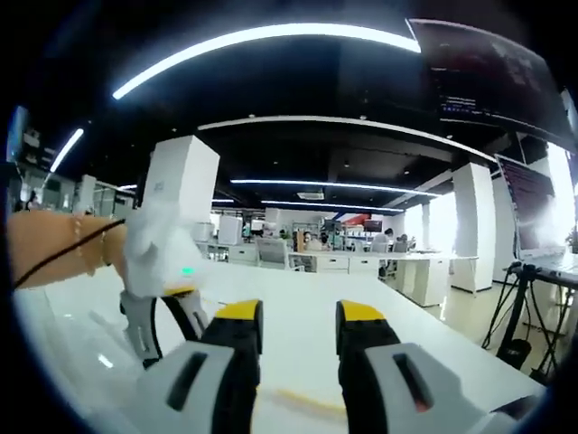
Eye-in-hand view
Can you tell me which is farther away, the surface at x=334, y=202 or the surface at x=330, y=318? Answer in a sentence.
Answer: Of the pair the surface at x=334, y=202 and the surface at x=330, y=318, the one farther out is the surface at x=334, y=202.
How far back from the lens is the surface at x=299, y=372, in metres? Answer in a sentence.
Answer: In this image, the depth of the surface at x=299, y=372 is roughly 0.21 m.
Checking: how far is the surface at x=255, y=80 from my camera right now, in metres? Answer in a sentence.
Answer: From where the picture was taken, the surface at x=255, y=80 is about 1.91 m away.
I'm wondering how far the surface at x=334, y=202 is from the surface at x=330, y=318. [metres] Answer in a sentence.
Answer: The straight-line distance between the surface at x=330, y=318 and the surface at x=334, y=202 is 4.36 m.
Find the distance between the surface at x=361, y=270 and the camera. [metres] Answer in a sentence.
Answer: From where the picture was taken, the surface at x=361, y=270 is about 2.25 m away.
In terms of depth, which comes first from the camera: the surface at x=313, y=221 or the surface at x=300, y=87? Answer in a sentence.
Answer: In this photo, of the surface at x=313, y=221 and the surface at x=300, y=87, the one closer to the camera is the surface at x=300, y=87.
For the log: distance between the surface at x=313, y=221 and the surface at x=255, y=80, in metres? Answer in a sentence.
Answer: The actual distance between the surface at x=313, y=221 and the surface at x=255, y=80 is close to 3.25 m.
